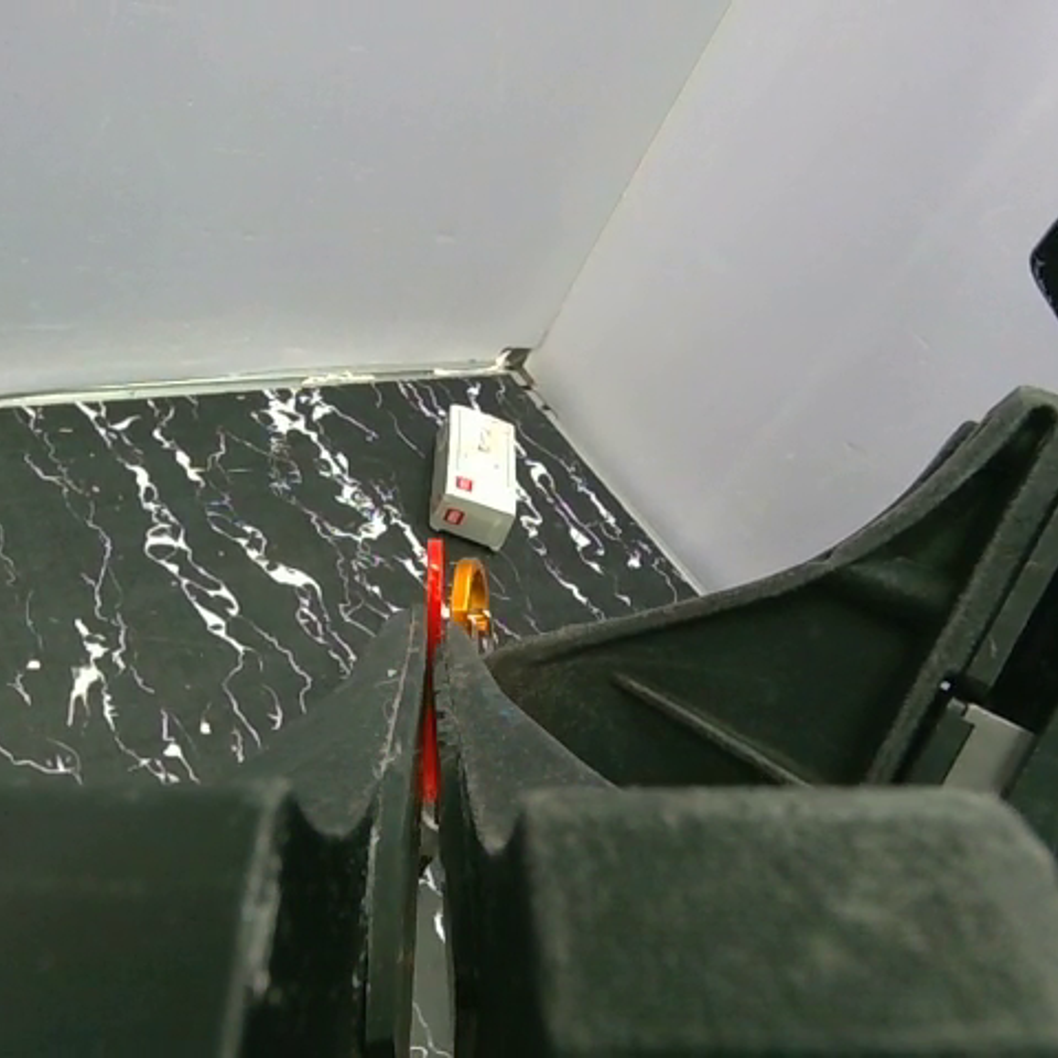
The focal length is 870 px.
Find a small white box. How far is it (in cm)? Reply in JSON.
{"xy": [477, 452], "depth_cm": 63.9}
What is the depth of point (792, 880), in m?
0.032
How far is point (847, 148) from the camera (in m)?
0.593
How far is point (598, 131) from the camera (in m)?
0.688
